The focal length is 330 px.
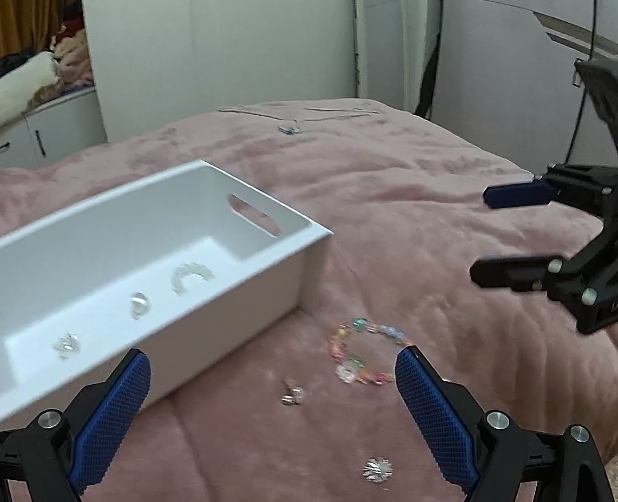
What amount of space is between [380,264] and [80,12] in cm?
180.7

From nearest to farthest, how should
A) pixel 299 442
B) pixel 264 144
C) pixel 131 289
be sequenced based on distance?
pixel 299 442
pixel 131 289
pixel 264 144

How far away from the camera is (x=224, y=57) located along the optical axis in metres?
1.121

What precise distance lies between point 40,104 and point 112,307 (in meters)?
1.362

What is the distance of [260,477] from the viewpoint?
0.191 m

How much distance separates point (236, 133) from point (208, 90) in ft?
2.396

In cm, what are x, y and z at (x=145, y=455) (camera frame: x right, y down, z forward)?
(-11.4, 14.9, 18.5)

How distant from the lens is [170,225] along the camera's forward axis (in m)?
0.343

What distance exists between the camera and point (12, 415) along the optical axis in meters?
0.103

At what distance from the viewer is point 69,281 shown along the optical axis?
26.6cm

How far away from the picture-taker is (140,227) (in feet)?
1.024

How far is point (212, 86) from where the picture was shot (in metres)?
1.161

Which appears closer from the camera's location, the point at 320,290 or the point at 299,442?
the point at 299,442

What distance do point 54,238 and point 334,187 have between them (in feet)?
1.225

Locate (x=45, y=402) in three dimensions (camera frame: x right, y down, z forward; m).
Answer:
(-0.139, 0.081, 0.122)

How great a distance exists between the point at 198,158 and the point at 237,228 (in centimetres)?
24.8

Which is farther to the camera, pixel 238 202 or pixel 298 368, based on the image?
pixel 238 202

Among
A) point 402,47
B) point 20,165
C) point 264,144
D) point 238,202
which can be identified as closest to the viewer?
point 238,202

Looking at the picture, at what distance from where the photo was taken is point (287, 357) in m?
0.276

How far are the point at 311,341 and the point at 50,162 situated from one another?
1.532 meters

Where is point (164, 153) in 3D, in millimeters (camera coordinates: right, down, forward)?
(-263, -183, 556)

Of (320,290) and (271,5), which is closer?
(320,290)

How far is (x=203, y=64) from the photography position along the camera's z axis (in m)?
1.086
